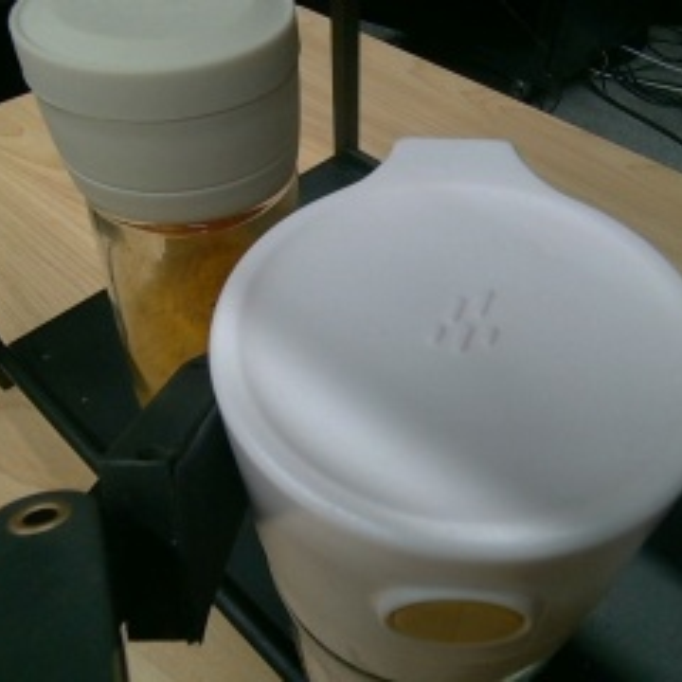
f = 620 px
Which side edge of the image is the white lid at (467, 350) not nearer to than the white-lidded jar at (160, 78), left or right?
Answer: left
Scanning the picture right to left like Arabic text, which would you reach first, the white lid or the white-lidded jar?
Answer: the white lid
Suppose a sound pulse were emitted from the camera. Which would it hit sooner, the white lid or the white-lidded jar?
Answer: the white lid
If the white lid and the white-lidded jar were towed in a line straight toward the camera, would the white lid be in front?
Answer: yes
